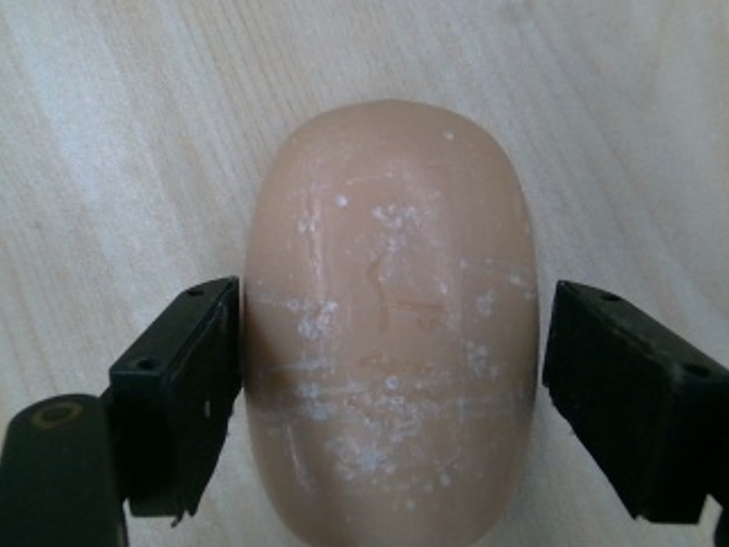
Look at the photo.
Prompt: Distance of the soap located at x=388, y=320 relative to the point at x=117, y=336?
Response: 7.2 cm

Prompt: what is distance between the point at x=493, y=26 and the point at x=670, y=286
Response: 7.4 cm

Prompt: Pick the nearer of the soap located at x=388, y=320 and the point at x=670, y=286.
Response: the soap located at x=388, y=320

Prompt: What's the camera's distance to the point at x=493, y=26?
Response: 11.5 cm

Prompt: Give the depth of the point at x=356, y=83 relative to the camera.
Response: 11.4 cm

